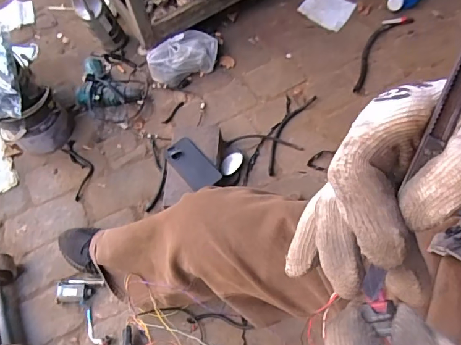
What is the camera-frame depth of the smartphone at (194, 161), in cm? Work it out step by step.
Opposite edges: (175, 143), (212, 187)
Real size parallel to the image plane ≈ 13.4 cm
Apparent size = √((212 - 175)² + (187 - 143)²) = 57 px
Focal length ≈ 430 px
Distance from the camera = focal length × real size / apparent size = 430 × 13.4 / 57 = 101.1 cm
